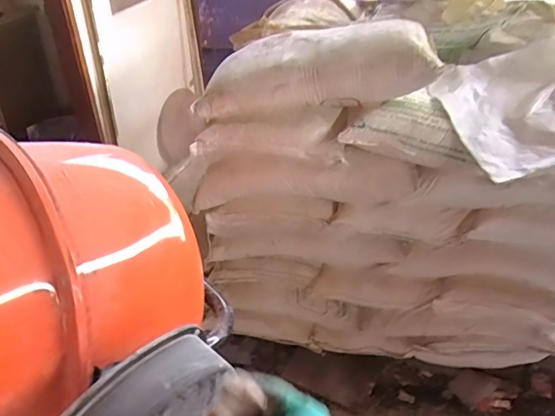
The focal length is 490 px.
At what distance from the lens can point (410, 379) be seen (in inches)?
74.76

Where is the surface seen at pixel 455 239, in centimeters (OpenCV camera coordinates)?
(54.5, 9.8, 149.3)

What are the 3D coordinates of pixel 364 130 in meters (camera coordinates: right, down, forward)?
(0.238, -0.213, 1.335)

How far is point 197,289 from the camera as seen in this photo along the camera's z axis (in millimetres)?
991

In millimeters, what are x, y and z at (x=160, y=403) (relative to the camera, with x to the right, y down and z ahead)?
(-152, 254, 633)

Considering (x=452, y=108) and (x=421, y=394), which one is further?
(x=421, y=394)

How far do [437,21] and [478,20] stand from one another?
12.3cm

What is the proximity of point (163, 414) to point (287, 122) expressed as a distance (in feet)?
3.116

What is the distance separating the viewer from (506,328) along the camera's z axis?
1679 mm

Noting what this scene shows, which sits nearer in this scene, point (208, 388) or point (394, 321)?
point (208, 388)

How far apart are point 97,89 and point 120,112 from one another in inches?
17.07

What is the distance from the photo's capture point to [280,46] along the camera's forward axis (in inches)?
57.90

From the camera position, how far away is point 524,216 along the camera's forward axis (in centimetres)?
146.0

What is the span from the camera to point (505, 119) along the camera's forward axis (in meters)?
1.379

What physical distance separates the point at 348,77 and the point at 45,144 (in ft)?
2.632

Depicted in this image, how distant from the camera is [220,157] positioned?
4.771 feet

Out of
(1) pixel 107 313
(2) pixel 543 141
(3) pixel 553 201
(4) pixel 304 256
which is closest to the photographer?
(1) pixel 107 313

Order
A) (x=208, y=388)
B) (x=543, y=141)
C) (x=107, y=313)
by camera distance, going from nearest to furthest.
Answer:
(x=208, y=388), (x=107, y=313), (x=543, y=141)

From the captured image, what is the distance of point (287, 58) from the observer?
4.540 feet

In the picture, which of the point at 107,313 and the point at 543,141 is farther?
the point at 543,141

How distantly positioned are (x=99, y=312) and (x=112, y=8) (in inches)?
76.14

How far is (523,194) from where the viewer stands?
141.4cm

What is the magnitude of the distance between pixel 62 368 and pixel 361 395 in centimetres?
134.4
